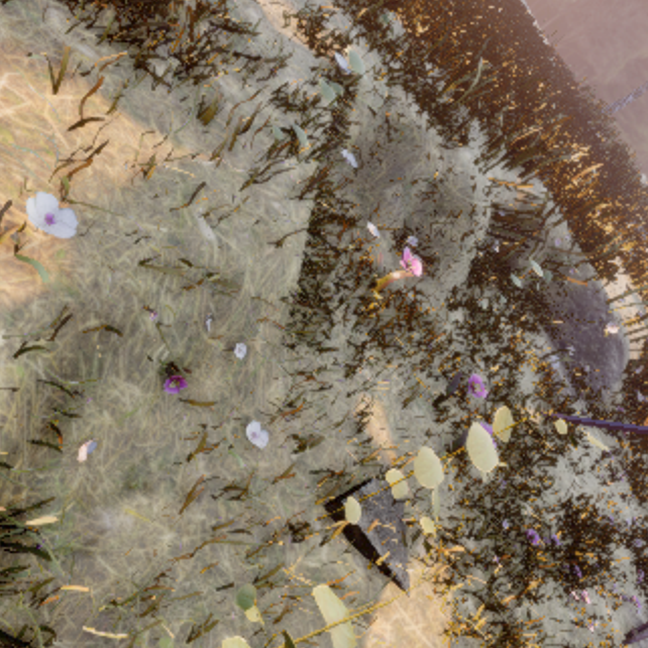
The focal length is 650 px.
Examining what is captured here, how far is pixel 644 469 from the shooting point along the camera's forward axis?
13.3 meters

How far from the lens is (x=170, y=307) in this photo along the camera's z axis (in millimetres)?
4380

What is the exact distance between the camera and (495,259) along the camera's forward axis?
12591 millimetres

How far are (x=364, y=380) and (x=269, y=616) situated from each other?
3184mm

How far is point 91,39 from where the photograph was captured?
4.86 meters

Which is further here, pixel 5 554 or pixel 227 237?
pixel 227 237

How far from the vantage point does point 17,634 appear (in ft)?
11.6

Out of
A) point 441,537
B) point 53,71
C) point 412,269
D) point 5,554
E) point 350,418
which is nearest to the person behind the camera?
point 5,554

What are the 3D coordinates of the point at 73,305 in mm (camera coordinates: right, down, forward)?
(-1392, -88, 3728)

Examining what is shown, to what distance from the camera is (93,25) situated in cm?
497

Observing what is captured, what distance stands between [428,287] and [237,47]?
4.78 metres

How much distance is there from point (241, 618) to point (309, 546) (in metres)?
1.00

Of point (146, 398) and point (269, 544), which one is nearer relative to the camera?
point (146, 398)

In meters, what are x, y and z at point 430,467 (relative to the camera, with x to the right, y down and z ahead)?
(0.80, 1.07, 4.66)

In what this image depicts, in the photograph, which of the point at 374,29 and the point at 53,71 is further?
the point at 374,29

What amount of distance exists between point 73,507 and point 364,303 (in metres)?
4.25

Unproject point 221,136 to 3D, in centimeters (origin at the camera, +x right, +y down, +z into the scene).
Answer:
(-83, -153, 554)

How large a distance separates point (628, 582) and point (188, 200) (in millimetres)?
9774

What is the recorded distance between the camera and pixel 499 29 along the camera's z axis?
2093 cm

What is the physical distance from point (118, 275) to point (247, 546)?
85.1 inches

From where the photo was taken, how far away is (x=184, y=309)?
4552 mm

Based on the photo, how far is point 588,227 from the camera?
14951 millimetres

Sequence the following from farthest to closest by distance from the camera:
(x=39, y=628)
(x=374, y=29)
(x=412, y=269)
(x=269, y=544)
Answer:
1. (x=374, y=29)
2. (x=412, y=269)
3. (x=269, y=544)
4. (x=39, y=628)
